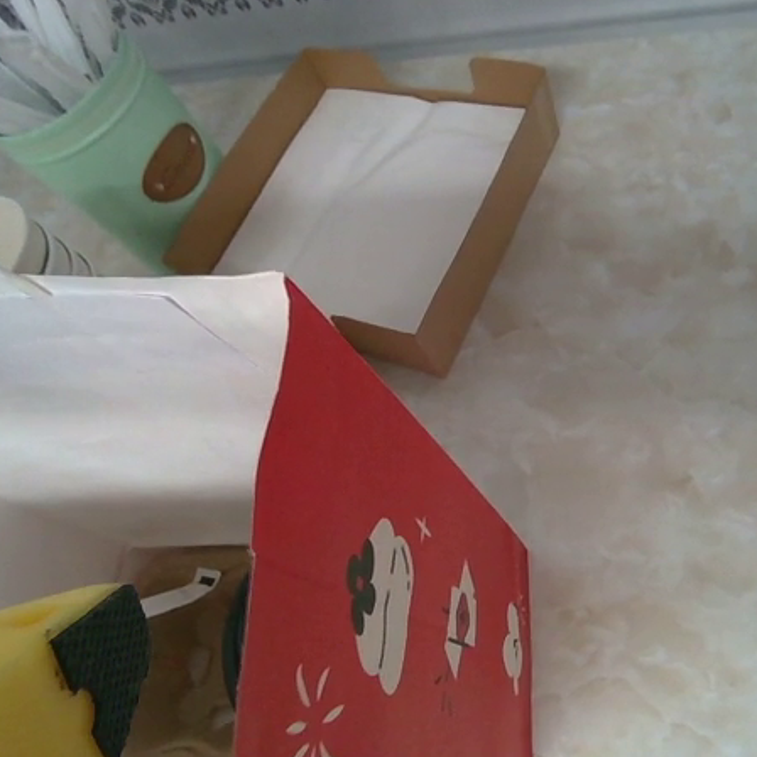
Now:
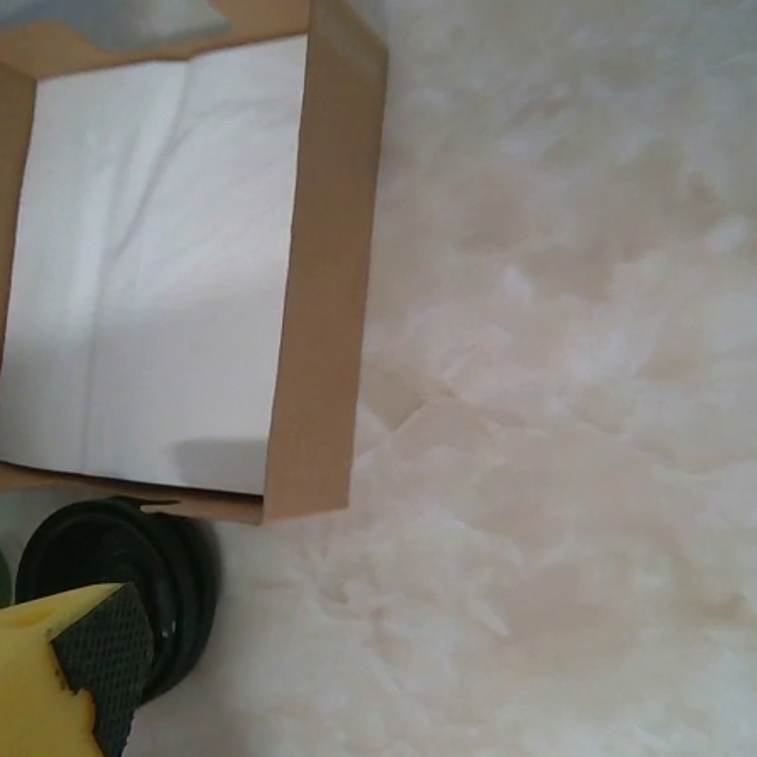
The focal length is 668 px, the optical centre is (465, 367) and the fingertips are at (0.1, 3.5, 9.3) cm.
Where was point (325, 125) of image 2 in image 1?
[519, 157]
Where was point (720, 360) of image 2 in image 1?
[713, 342]
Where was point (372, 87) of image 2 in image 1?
[547, 148]
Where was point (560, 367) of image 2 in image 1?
[614, 325]
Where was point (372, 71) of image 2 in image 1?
[549, 140]
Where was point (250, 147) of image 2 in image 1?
[463, 155]
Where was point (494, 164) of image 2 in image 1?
[606, 209]
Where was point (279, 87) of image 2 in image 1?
[491, 130]
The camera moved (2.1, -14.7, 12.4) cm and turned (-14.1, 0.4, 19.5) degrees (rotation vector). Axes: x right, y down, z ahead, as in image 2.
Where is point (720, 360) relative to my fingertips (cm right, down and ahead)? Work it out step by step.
Match in image 1: (713, 342)
Lens distortion: small
Without the rotation = (713, 342) rotated by (14.1, -0.4, -19.5) degrees = (669, 89)
Disparity in y = 89 - 360 = -271 px
Pixels from centre = 89 - 367 = -278 px
Depth = (focal length · move down - pixels from centre · move ahead) / disparity = (668 · (-14.7) - (-278) · 12.4) / (-271) = (-9819.6 - (-3447.2)) / (-271) = -6372.4 / (-271) = 23.5 cm
Right of the camera = (x - centre x) · depth / focal length = (720 - 465) · 23.5 / 668 = 9.0 cm
Down from the camera = (y - centre y) · depth / focal length = (360 - 367) · 23.5 / 668 = -0.2 cm
Offset = (right, down, depth) - fingertips = (9.0, -0.2, 23.5) - (0.1, 3.5, 9.3) = (8.9, -3.7, 14.2) cm
Between the fingers? no
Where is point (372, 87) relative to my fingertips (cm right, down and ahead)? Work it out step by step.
Match in image 1: (547, 148)
Lens distortion: small
Without the rotation = (547, 148) rotated by (14.1, -0.4, -19.5) degrees = (435, -68)
Disparity in y = -68 - 87 = -155 px
Pixels from centre = -68 - 367 = -435 px
Depth = (focal length · move down - pixels from centre · move ahead) / disparity = (668 · (-14.7) - (-435) · 12.4) / (-155) = (-9819.6 - (-5394)) / (-155) = -4425.6 / (-155) = 28.6 cm
Right of the camera = (x - centre x) · depth / focal length = (372 - 465) · 28.6 / 668 = -4.0 cm
Down from the camera = (y - centre y) · depth / focal length = (87 - 367) · 28.6 / 668 = -12.0 cm
Offset = (right, down, depth) - fingertips = (-4.0, -12.0, 28.6) - (0.1, 3.5, 9.3) = (-4.1, -15.5, 19.3) cm
Between the fingers? no
